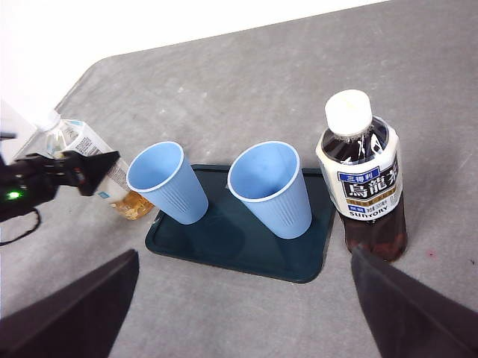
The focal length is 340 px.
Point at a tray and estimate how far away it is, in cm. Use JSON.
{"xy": [229, 239], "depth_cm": 45.1}
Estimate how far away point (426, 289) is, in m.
0.089
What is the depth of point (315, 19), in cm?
71.0
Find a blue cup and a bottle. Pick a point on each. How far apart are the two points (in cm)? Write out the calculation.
Blue cup: pixel (264, 177), depth ≈ 41.7 cm
Bottle: pixel (357, 151), depth ≈ 24.5 cm
Gap in the image plane ≈ 6.0 cm
Depth gap = 41.7 - 24.5 = 17.2 cm
Straight-line distance = sqrt(gap in the image plane^2 + depth gap^2) = sqrt(6.0^2 + 17.2^2) = 18.2 cm
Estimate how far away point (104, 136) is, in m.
0.734
